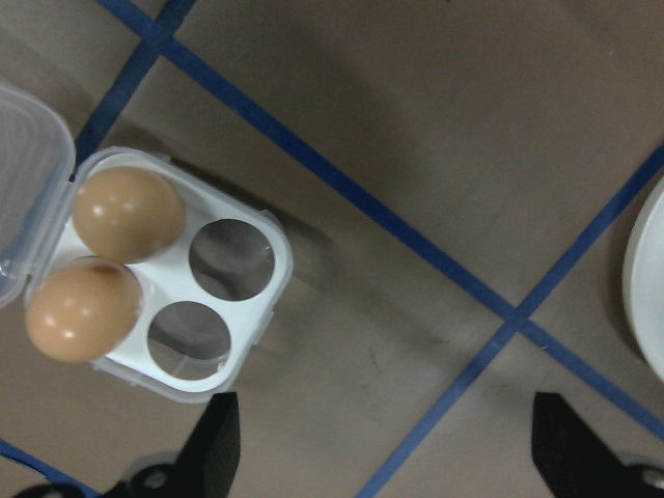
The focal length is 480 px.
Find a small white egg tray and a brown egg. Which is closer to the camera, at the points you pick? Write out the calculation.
Small white egg tray: at (164, 275), depth ≈ 22.0 cm
Brown egg: at (126, 233), depth ≈ 19.2 cm
Compare the depths: 19.2 < 22.0
Answer: brown egg
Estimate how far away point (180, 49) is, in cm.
22.6
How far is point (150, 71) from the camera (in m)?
0.23
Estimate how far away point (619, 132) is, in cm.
24.4
